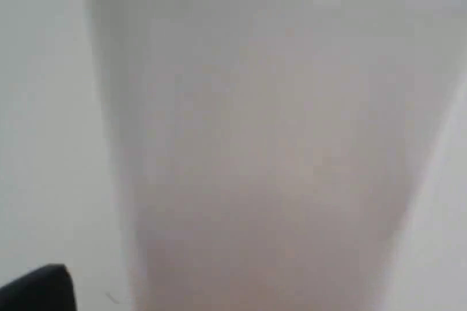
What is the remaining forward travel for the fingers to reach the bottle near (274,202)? Along the gripper's pointing direction, the bottle near (274,202) lies ahead of the fingertips by 10.8cm.
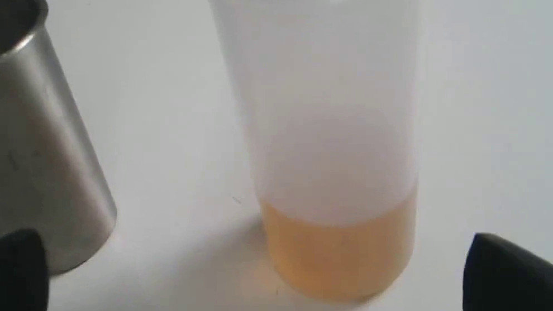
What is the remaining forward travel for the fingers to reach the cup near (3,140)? Along the gripper's pointing direction, the cup near (3,140) lies ahead of the fingertips by 7.1cm.
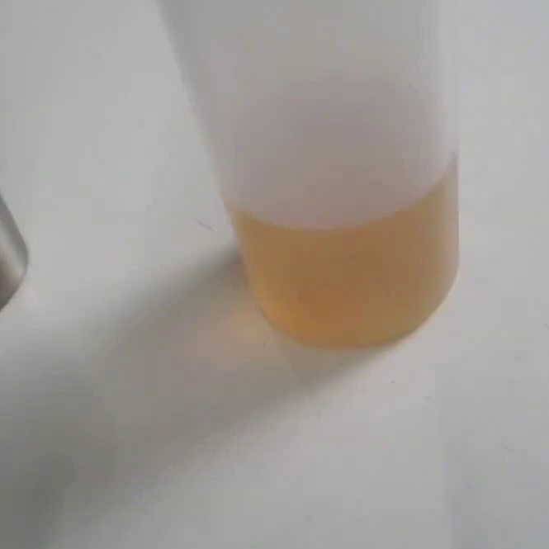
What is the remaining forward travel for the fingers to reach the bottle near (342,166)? Along the gripper's pointing direction, the bottle near (342,166) lies ahead of the fingertips by 5.7cm.
